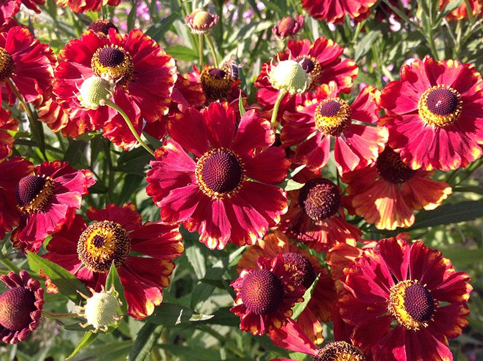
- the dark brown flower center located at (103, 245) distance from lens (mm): 287
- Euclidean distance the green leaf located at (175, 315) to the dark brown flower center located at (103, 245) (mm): 40
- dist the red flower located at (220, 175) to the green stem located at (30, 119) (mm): 96
